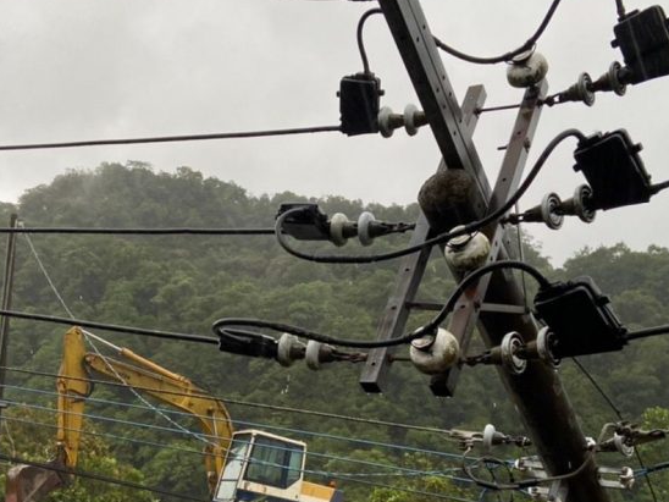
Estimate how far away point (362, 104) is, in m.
4.930
